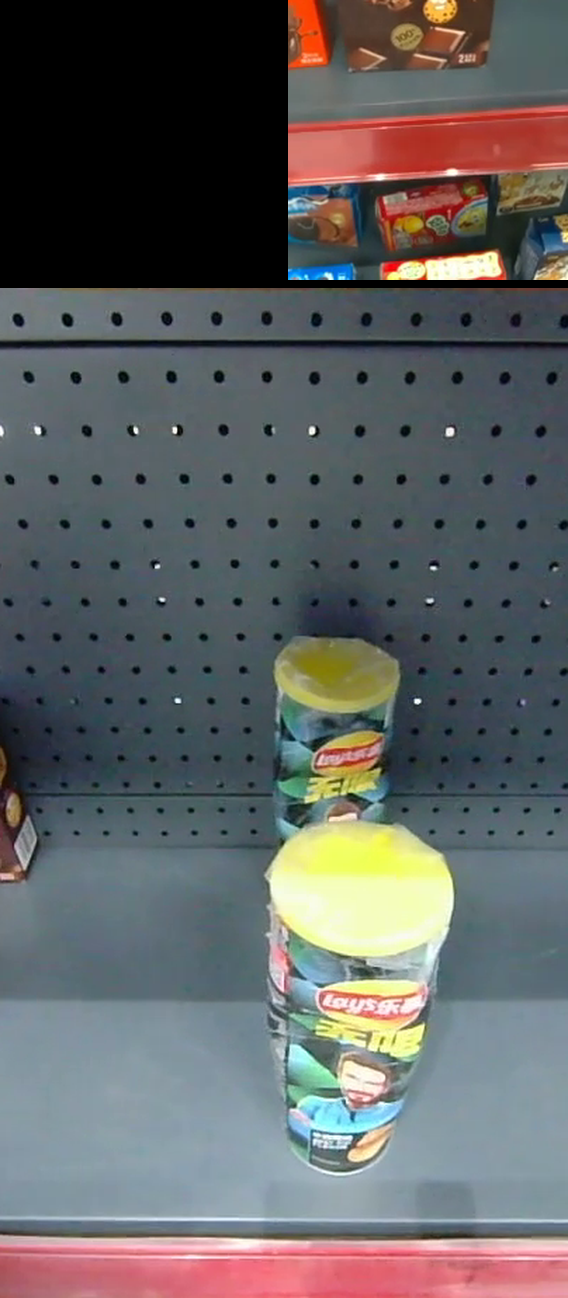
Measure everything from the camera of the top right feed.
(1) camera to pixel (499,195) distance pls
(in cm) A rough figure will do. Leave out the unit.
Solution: 63
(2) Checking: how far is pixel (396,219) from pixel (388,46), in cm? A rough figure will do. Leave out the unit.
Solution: 36
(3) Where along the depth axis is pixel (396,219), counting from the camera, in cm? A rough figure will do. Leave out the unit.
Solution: 59
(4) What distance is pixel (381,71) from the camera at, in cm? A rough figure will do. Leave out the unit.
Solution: 28
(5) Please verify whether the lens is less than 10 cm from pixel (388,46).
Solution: nope
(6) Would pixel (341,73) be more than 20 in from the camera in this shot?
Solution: nope
